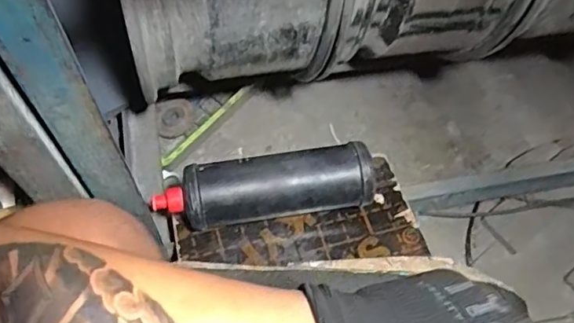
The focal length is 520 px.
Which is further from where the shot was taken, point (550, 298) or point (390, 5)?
point (550, 298)

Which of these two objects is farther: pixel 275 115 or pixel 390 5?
pixel 275 115

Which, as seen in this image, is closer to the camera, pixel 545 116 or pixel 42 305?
pixel 42 305

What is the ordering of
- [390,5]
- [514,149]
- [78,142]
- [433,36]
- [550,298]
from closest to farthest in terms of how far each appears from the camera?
[78,142], [390,5], [433,36], [550,298], [514,149]

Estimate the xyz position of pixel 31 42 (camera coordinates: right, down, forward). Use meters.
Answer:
(-0.159, -0.074, 0.318)

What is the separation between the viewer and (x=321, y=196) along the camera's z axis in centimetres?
63.5

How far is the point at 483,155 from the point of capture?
937 mm

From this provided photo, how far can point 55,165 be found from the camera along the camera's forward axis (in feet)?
1.476

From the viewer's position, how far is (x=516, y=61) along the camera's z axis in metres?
1.036

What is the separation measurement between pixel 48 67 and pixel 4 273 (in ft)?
0.542

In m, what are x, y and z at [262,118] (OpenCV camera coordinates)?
(-0.047, -0.079, 0.954)

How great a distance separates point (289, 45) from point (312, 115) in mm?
349

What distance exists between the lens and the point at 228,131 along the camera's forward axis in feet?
3.057

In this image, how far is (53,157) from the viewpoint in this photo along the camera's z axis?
0.440 metres

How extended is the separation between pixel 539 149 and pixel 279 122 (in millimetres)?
457

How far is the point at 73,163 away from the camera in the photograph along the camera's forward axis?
0.452 metres

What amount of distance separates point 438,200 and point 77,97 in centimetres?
52.3

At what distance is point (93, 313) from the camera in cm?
22.1

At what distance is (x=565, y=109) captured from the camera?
100.1cm

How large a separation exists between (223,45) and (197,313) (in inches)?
16.54

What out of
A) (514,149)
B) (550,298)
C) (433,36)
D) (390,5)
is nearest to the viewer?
(390,5)

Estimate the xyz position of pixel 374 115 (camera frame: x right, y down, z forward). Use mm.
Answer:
(158, -83, 961)

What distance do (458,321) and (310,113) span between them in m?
0.744
